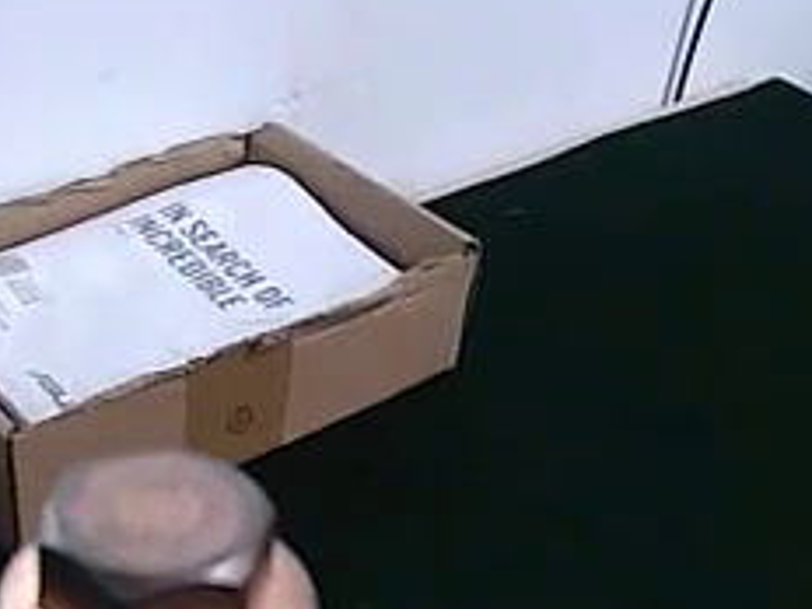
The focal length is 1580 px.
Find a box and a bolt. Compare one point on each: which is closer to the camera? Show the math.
Box: pixel (285, 386), depth ≈ 51.2 cm
Bolt: pixel (152, 537), depth ≈ 11.7 cm
Comparison: 11.7 < 51.2
Closer: bolt
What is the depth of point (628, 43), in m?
0.712
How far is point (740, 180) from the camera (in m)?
0.678
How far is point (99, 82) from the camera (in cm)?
54.3
